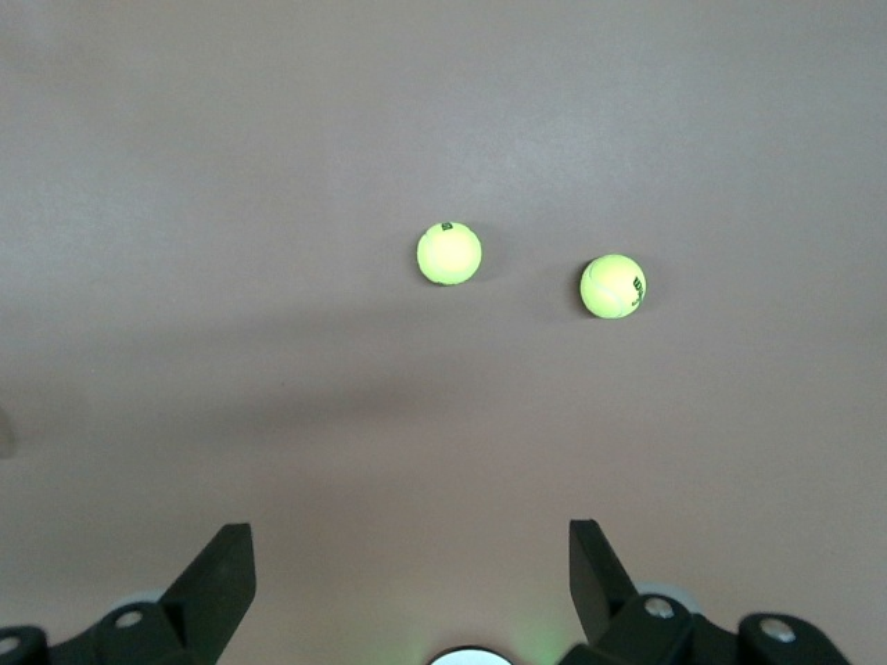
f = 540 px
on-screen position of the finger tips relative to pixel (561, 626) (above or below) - Above.
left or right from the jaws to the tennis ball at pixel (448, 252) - Right.
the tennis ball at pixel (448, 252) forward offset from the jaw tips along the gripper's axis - 39.8 centimeters.
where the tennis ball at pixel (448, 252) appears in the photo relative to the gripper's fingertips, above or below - Above.
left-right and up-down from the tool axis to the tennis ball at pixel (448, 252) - Right by 1.6 centimeters, up by 9.8 centimeters.
